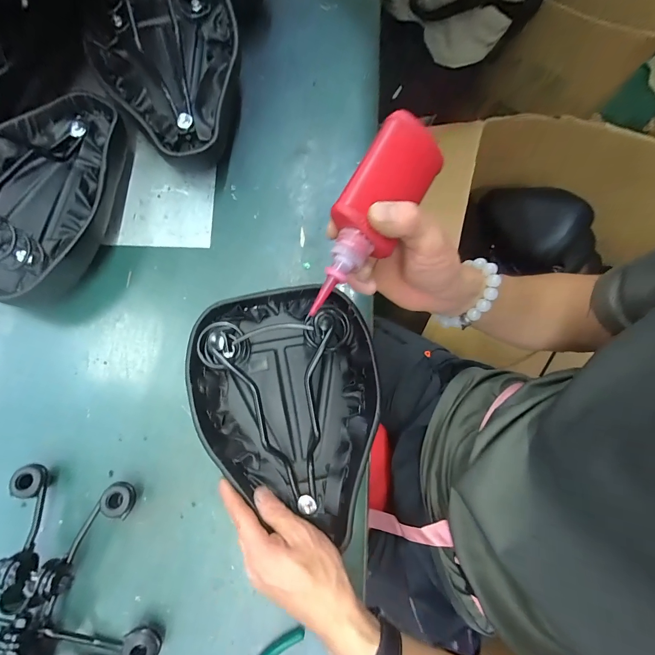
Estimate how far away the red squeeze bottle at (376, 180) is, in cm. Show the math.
Opposite edges: (424, 124), (311, 316)
Physical size ≈ 15.9 cm
Size in pixels = √((424 - 311)² + (316 - 124)²) = 223 px
Focal length ≈ 330 px
Distance from the camera = focal length · physical size / size in pixels = 330 · 15.9 / 223 = 23.5 cm
